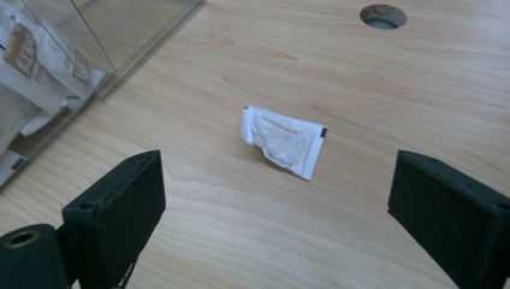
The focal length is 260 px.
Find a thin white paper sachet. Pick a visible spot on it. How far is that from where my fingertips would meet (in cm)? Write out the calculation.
Where the fingertips would meet: pixel (275, 159), depth ≈ 11.2 cm
Thin white paper sachet: pixel (289, 137), depth ≈ 20.1 cm
Forward = object depth - fingertip depth = 20.1 - 11.2 = 8.9 cm
Right of the fingertips ≈ 1.8 cm
Down from the fingertips ≈ -1.1 cm
Straight-line distance = sqrt(forward^2 + right^2 + down^2) = sqrt(8.9^2 + 1.8^2 + (-1.1)^2) = 9.1 cm
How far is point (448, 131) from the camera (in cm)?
20.1
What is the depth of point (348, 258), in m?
0.16
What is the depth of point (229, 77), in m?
0.25
